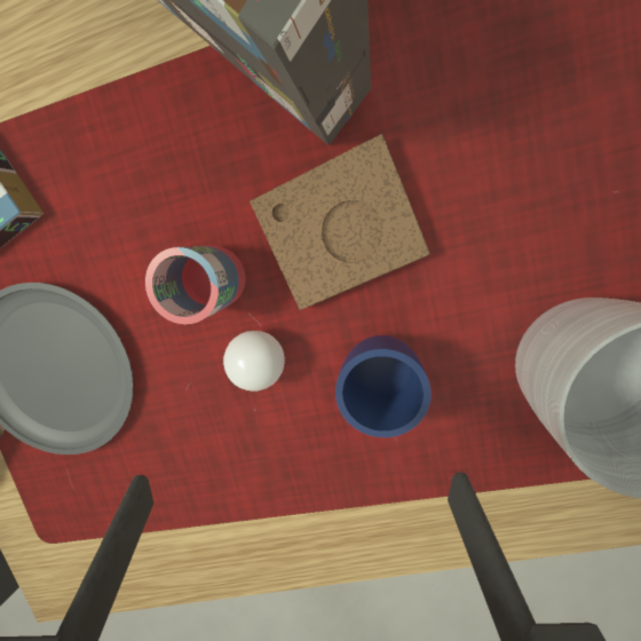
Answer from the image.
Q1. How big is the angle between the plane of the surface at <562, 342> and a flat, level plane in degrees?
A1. 89

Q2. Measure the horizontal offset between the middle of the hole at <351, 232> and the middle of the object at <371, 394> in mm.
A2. 101

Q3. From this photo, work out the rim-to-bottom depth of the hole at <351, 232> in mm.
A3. 4

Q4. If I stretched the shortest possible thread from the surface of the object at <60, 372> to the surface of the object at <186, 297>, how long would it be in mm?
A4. 68

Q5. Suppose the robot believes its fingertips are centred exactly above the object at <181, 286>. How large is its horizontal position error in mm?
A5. 110

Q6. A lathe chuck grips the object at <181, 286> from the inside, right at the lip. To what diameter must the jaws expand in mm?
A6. 39

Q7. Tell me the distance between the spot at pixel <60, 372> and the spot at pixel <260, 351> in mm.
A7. 191

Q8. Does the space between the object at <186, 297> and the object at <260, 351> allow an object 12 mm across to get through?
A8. yes

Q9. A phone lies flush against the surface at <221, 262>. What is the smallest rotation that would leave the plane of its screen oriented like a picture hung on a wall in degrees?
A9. 1

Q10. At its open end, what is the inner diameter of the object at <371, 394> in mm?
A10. 50

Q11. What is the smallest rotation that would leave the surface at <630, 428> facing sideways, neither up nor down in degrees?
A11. 5

